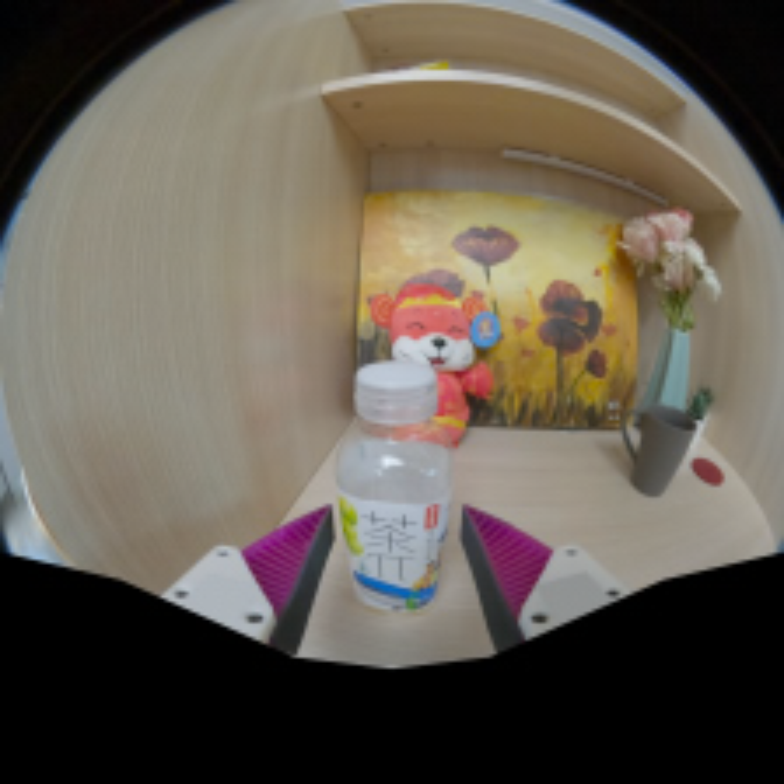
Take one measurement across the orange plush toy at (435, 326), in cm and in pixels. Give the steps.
True span ≈ 19.1 cm
Opposite edges: (405, 284), (486, 398)
Apparent span = sqrt((486 - 405)^2 + (398 - 284)^2) = 140 px
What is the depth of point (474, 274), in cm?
44.6
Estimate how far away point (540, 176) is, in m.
0.415
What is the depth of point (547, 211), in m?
0.407
